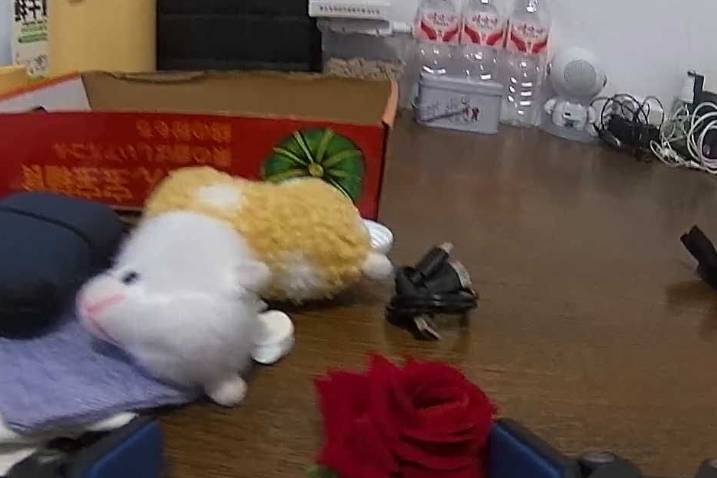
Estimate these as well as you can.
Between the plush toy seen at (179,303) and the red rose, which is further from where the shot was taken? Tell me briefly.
The plush toy is further.
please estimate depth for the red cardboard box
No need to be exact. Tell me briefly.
Roughly 32cm from the viewpoint.
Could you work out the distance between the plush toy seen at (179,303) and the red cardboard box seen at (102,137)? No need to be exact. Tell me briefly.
Approximately 20cm.
